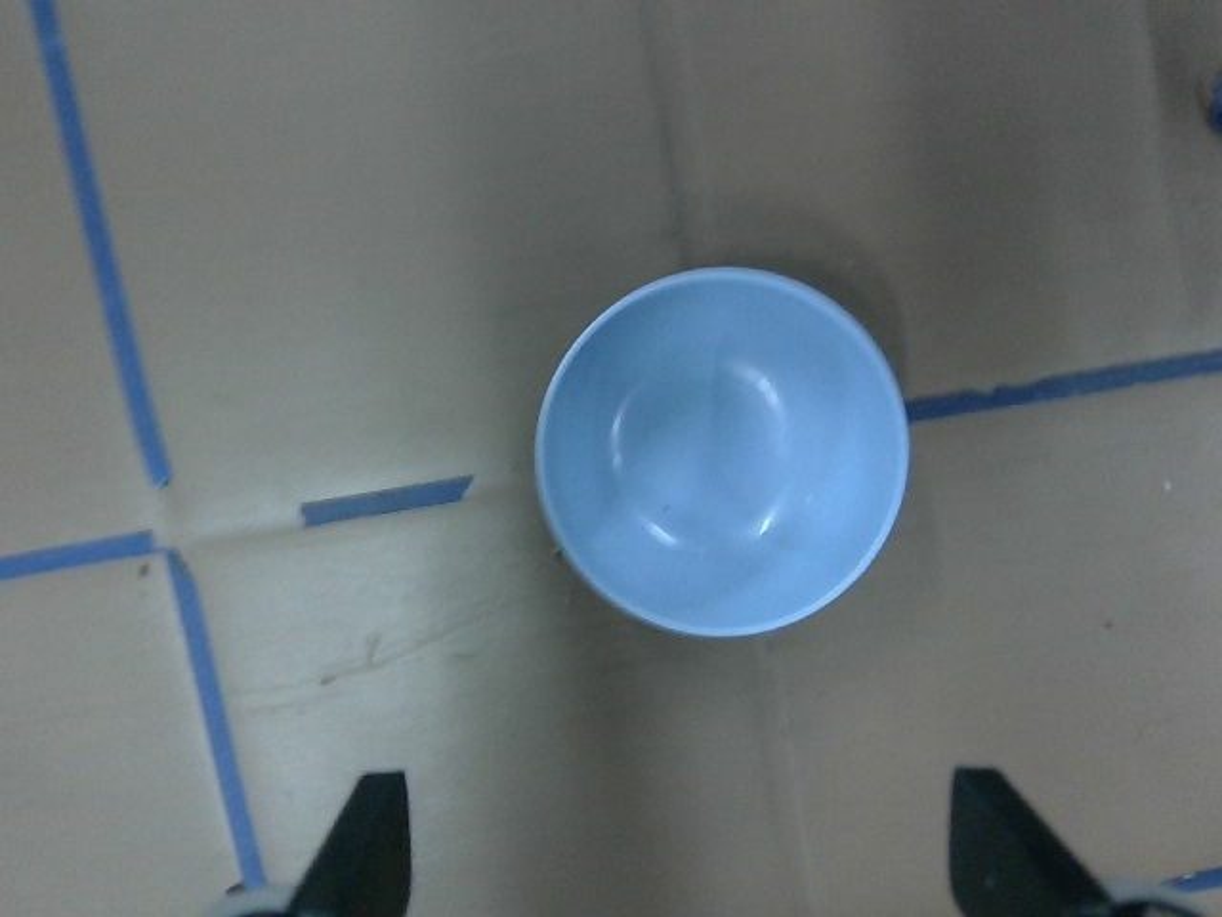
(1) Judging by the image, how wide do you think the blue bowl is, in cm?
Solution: 13.5cm
